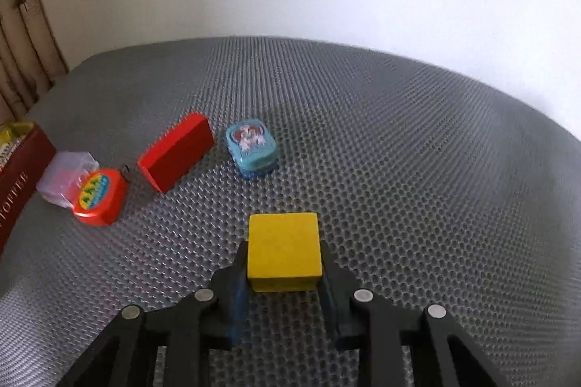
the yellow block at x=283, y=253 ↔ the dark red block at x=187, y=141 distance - 11.1 centimetres
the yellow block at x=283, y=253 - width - 3.0 centimetres
